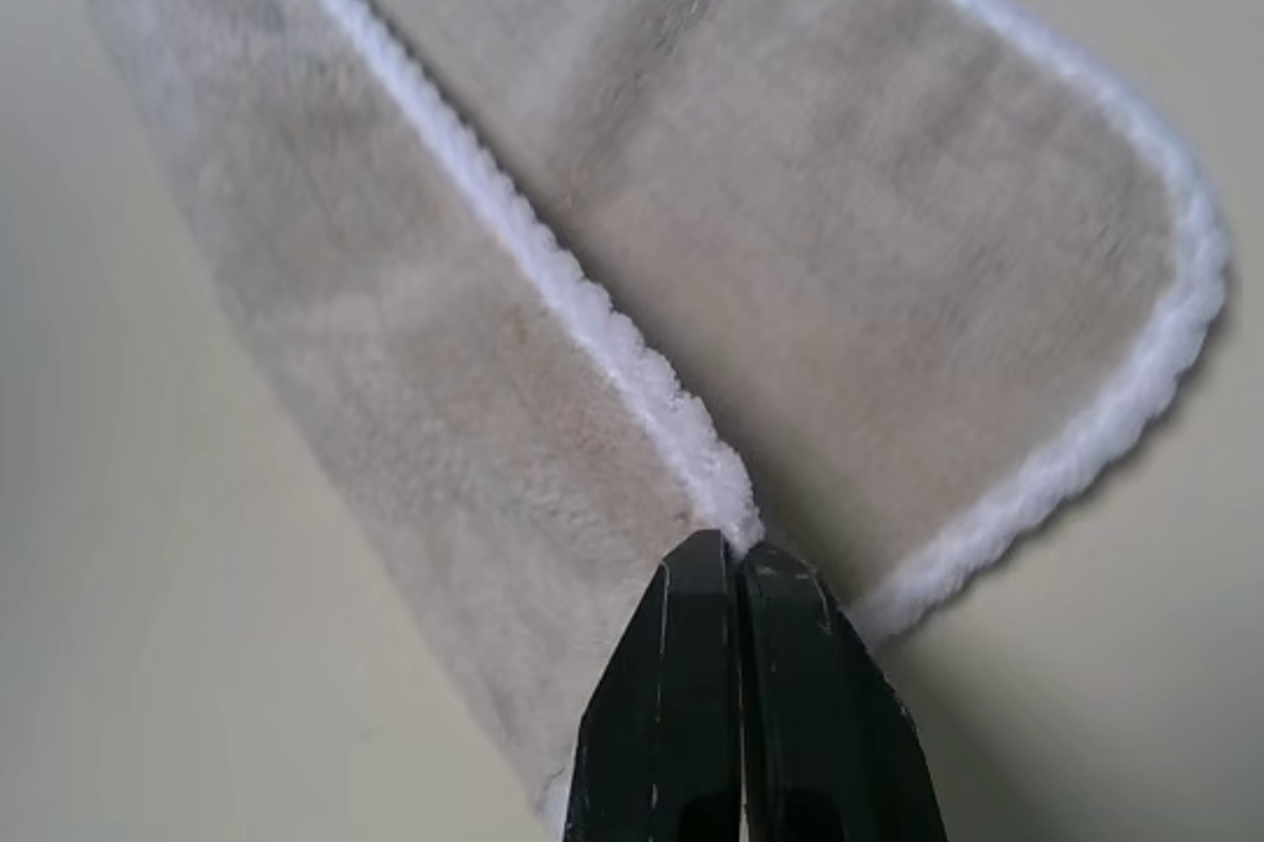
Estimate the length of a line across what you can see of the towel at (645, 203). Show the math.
Actual size ≈ 18.4 cm
Edge pixels: (269, 375), (1039, 24)
Size in pixels = √((1039 - 269)² + (375 - 24)²) = 846 px
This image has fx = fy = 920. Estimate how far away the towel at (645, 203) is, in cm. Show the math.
Distance from the camera = focal length × actual size / size in pixels = 920 × 18.4 / 846 = 20.0 cm
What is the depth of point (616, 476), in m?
0.162
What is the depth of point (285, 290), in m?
0.201
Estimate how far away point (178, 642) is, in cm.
19.8
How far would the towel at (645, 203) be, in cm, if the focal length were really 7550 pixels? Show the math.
Distance from the camera = focal length × actual size / size in pixels = 7550 × 18.4 / 846 = 164.2 cm
